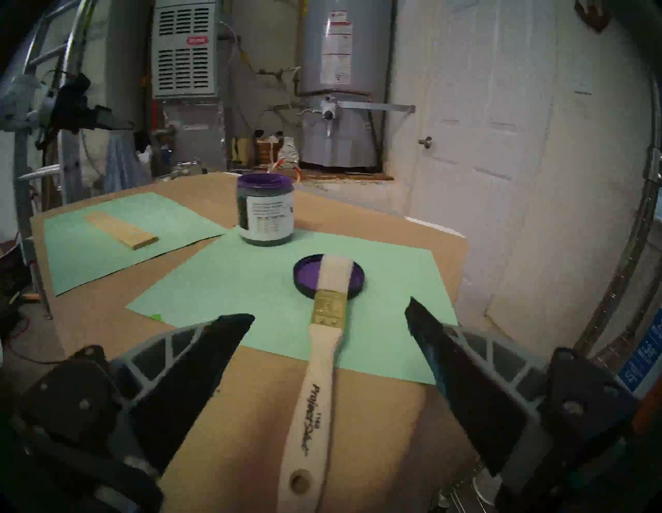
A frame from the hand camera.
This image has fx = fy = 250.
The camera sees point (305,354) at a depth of 6.9 inches.
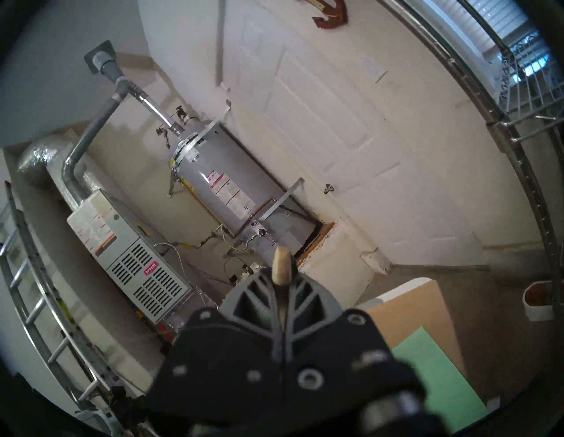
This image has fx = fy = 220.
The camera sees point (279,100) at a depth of 51.2 inches.
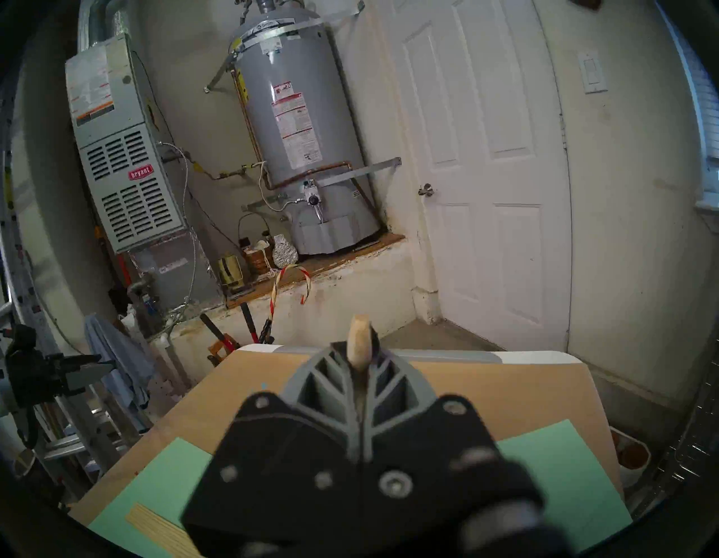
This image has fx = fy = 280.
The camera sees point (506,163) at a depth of 38.8 inches.
